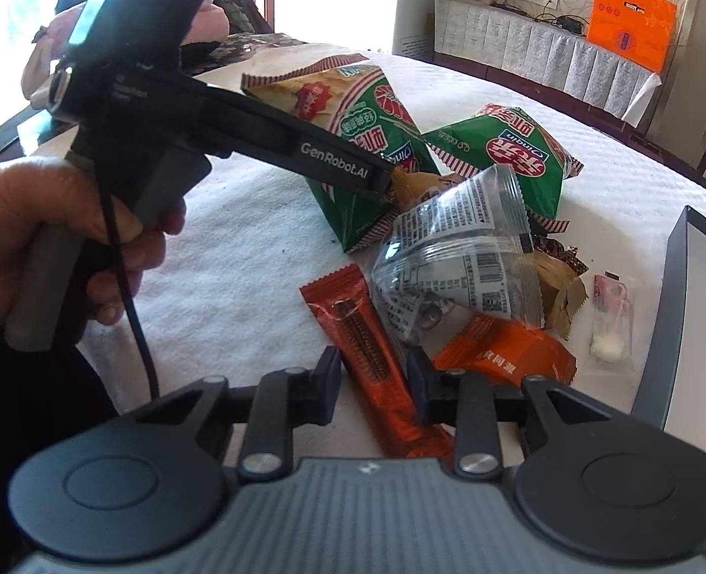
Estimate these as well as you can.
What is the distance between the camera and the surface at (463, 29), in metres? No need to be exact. It's roughly 1.56 m from the lens.
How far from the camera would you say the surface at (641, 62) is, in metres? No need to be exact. Around 1.05 m.
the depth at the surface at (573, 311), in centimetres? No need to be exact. Around 19 cm.
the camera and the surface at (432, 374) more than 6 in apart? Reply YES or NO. NO
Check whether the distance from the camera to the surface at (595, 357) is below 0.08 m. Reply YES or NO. NO
